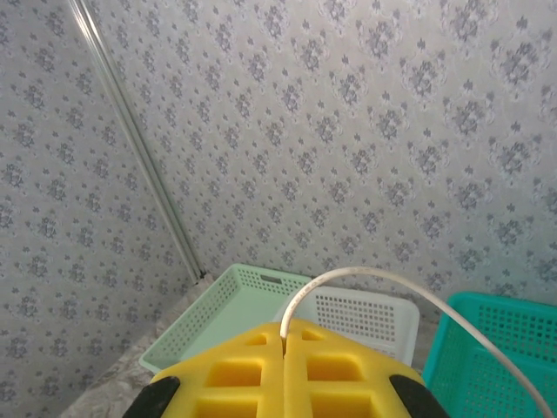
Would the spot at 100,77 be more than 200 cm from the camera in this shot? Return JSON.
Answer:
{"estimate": false}
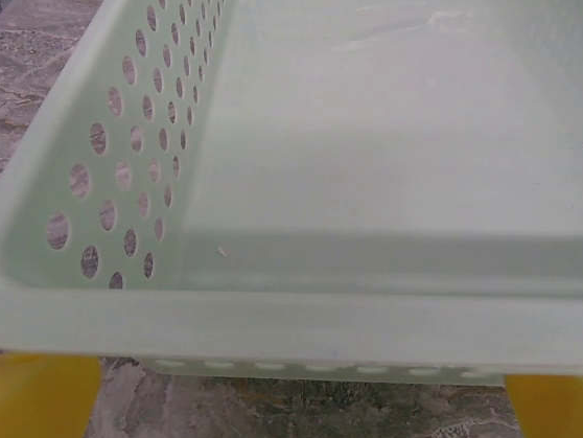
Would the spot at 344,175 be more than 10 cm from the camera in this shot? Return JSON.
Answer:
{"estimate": true}
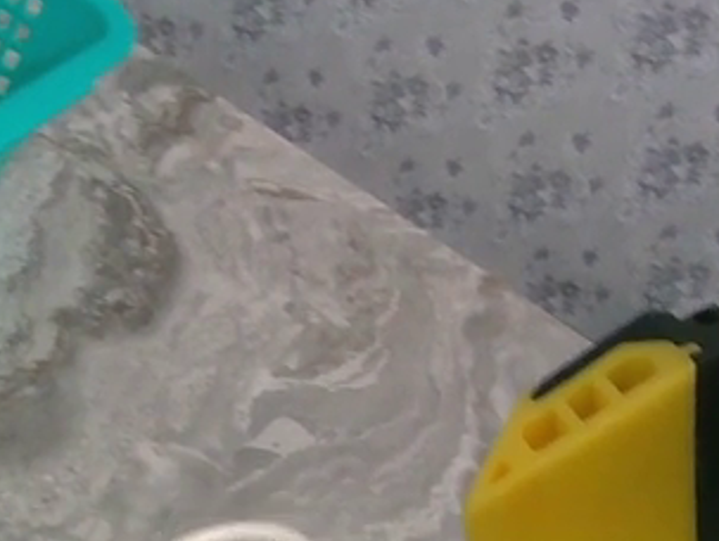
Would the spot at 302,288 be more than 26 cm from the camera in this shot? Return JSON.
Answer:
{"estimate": true}
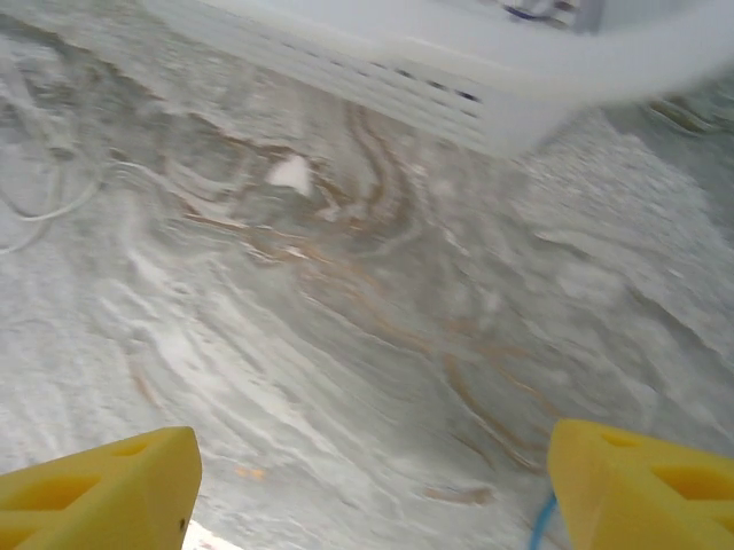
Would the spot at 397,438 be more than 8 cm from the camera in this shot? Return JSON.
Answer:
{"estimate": true}
